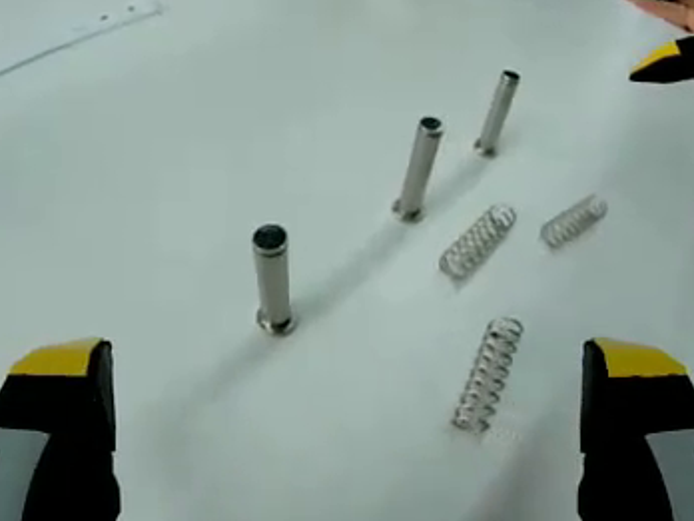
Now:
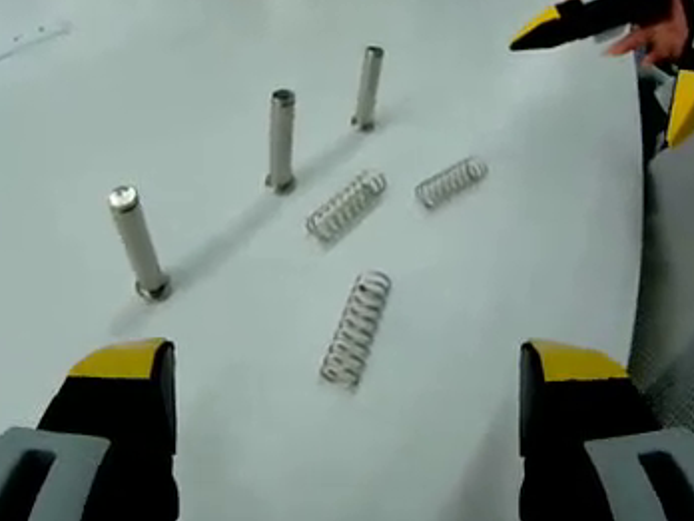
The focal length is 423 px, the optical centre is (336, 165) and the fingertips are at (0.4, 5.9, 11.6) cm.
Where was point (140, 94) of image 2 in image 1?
[244, 91]
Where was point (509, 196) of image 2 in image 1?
[624, 238]
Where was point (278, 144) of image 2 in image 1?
[417, 172]
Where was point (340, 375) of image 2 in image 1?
[471, 425]
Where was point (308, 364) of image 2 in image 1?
[437, 409]
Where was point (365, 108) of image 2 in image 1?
[492, 133]
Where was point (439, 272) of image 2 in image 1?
[562, 317]
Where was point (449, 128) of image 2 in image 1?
[566, 158]
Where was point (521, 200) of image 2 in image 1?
[634, 242]
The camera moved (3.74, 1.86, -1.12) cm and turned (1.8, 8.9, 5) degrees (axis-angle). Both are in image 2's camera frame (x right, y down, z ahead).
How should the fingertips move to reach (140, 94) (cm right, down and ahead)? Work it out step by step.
Same point in image 1: (244, 91)
Lens distortion: too large to triangulate
Depth by eye ≈ 29.8 cm
Right of the camera ≈ -15.1 cm
Down from the camera ≈ -5.4 cm
From the fingertips = (right, down, depth) − fingertips = (-15.1, -5.4, 29.8) − (0.4, 5.9, 11.6) = (-15.5, -11.3, 18.2) cm
Would the fingertips close on that exact spot? no
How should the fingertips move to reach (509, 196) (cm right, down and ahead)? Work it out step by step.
Same point in image 1: (624, 238)
Lens distortion: too large to triangulate
Depth by eye ≈ 25.2 cm
Right of the camera ≈ 10.9 cm
Down from the camera ≈ 2.0 cm
From the fingertips = (right, down, depth) − fingertips = (10.9, 2.0, 25.2) − (0.4, 5.9, 11.6) = (10.5, -3.9, 13.6) cm
Would the fingertips close on that exact spot? no
